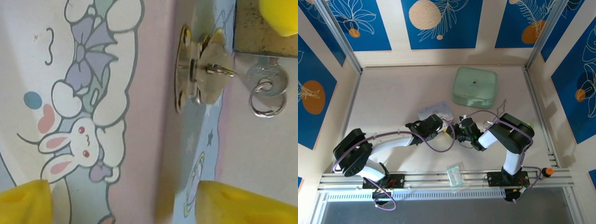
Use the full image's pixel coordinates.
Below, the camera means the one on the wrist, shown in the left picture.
- Right or left: which way to slide the gripper toward the small silver key at pixel 268,78?
= right
- Distance from the end of the fingers to the pastel cartoon tin at pixel 50,45, please. Answer in cm. A rough figure will do. Just the number.
= 5
- Homework: given the wrist camera view, must the robot's hand move up or down to point directly at the small silver key at pixel 268,78?
= up
- How far must the jaws travel forward to reach the level of the small silver key at pixel 268,78 in cm? A rough figure will do. Just the number.
= 4
